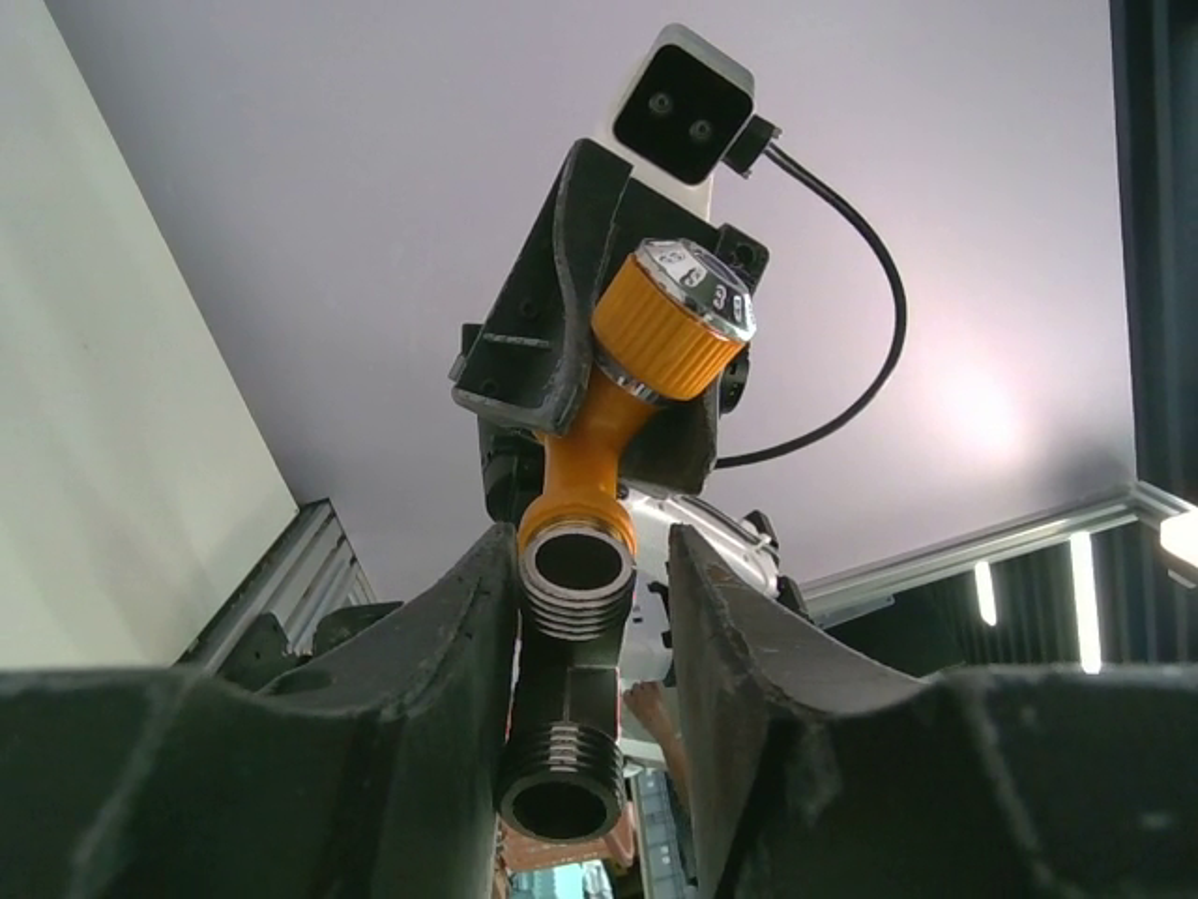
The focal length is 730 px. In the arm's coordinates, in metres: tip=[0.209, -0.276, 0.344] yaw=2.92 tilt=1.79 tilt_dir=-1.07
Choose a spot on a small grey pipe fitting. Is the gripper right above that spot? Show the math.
Small grey pipe fitting: pixel (562, 772)
Going straight down, the gripper lands at: (593, 541)
Offset right in the image ≈ 0.026 m (measured in the arm's xy plane; from this camera angle, the point appears left of the landing spot)
Offset up in the image ≈ -0.037 m
Image right, in the arm's axes = (cos(yaw), sin(yaw)) = (cos(2.92), sin(2.92)) = (-0.976, 0.220)
Image up, in the arm's axes = (-sin(yaw), cos(yaw)) = (-0.220, -0.976)
Move = offset right · image right + offset up · image up = 0.026 · (-0.976, 0.220) + (-0.037) · (-0.220, -0.976) = (-0.017, 0.042) m
Goal = tip + move = (0.209, -0.276) + (-0.017, 0.042) = (0.192, -0.234) m
Length of the move = √((-0.017)² + 0.042²) = 0.045 m
Lined up (within 0.02 m)? 0.045 ≥ 0.02, so no
